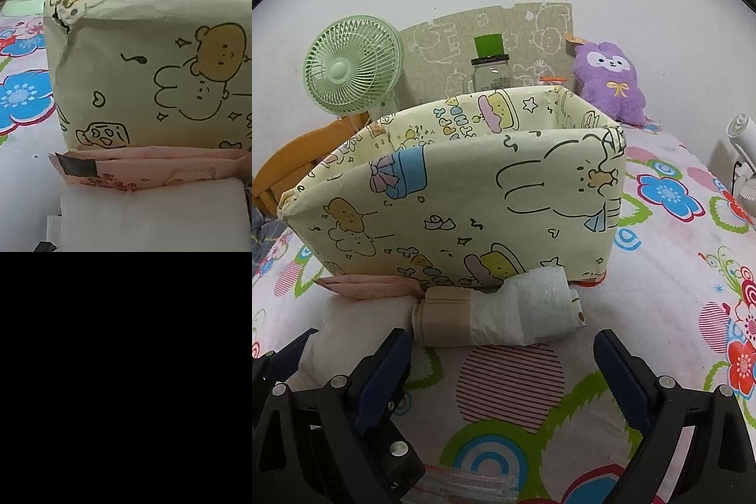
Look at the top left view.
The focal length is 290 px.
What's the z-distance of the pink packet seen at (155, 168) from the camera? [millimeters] It's about 117 mm away.
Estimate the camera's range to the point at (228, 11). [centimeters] The camera is 8.5 cm from the point at (228, 11).
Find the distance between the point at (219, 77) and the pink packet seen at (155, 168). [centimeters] 4.5 cm or so.
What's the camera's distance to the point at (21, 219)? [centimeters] It's roughly 13.7 cm from the lens.
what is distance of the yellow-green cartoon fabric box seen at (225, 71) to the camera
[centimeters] I'd say 10.1 cm.
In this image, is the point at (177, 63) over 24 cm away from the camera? nope
